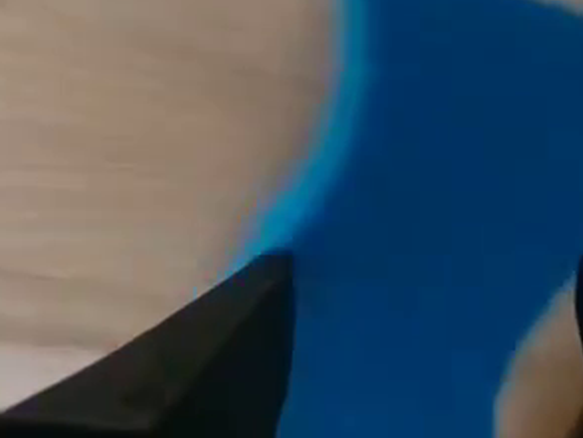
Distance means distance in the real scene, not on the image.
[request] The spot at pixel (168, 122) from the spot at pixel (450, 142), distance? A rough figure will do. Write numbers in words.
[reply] fifty-five millimetres
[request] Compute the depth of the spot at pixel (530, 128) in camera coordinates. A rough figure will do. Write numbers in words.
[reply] one hundred twenty-nine millimetres
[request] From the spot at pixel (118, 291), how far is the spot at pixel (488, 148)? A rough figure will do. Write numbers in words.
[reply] eighty millimetres
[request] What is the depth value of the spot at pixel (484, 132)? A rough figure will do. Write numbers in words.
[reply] one hundred twenty-seven millimetres
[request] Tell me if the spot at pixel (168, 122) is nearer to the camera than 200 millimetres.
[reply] yes
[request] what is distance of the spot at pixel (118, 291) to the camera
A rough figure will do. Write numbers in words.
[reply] one hundred thirty-five millimetres
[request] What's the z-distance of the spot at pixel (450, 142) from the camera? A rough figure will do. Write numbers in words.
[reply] one hundred twenty-seven millimetres
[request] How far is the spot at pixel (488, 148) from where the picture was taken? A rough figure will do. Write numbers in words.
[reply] one hundred twenty-nine millimetres
